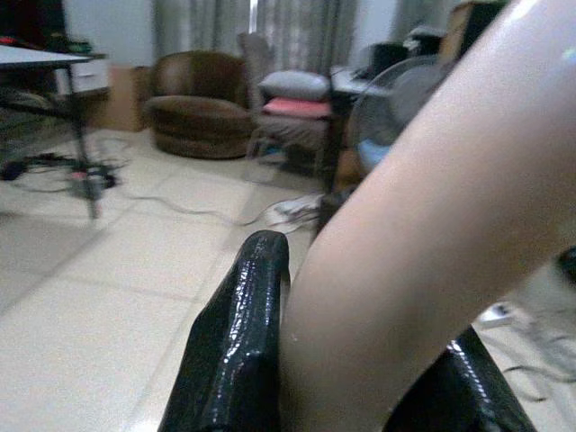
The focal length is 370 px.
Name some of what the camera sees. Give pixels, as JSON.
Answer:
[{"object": "beige dustpan handle", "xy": [406, 226]}]

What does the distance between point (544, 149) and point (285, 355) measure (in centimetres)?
4.9

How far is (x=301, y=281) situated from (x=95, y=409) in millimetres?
949

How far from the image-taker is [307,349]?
5.8cm

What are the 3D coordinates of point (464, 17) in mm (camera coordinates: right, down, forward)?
(493, -546, 1018)

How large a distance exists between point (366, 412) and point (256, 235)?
4.9cm

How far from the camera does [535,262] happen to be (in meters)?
0.059

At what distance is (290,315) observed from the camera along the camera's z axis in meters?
0.061

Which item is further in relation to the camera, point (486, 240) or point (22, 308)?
point (22, 308)

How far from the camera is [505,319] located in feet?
3.550

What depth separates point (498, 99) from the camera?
0.054m

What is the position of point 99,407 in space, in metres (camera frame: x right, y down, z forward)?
(-0.421, 0.432, 0.804)

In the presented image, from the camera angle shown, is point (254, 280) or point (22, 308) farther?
point (22, 308)

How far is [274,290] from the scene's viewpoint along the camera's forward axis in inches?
2.61

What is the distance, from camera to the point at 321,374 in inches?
2.25

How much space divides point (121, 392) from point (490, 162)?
97.7cm

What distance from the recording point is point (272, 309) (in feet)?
0.200
